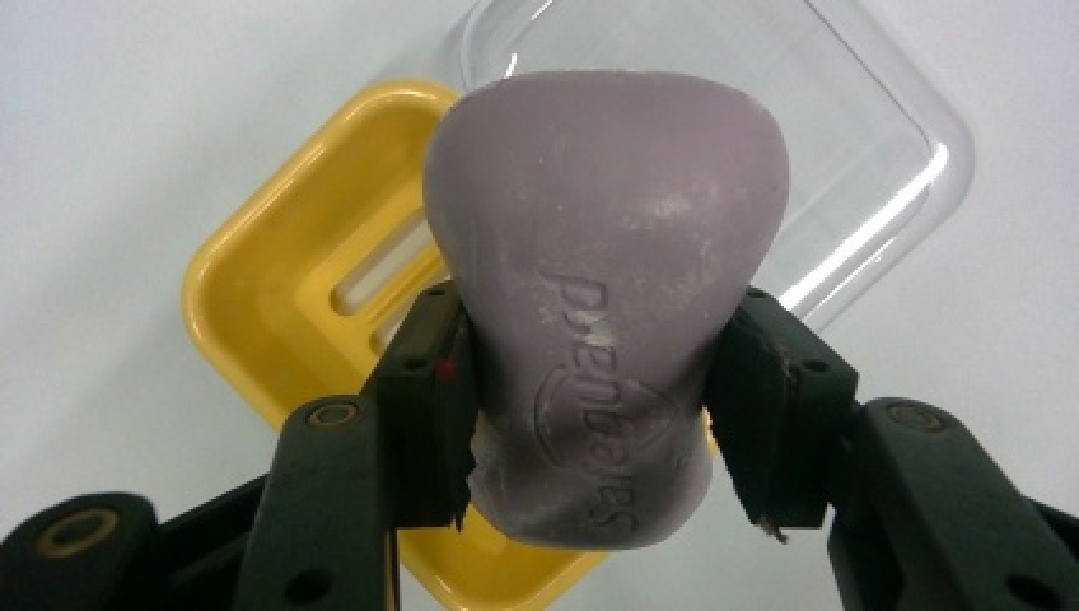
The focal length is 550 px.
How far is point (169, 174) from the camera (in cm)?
17.2
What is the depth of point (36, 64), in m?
0.170
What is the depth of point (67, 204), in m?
0.174
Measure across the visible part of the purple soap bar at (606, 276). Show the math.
Real size ≈ 7.2 cm
Opposite edges: (606, 72), (606, 548)
Size in pixels = 548 − 72 = 476 px
